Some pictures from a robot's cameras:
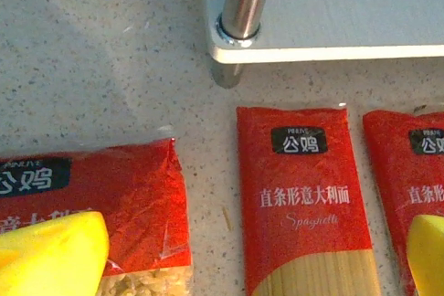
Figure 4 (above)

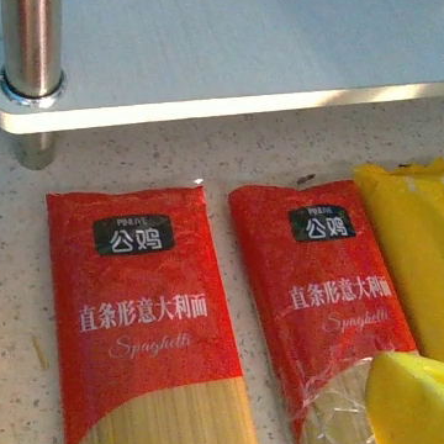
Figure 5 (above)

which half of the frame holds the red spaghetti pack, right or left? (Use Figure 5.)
left
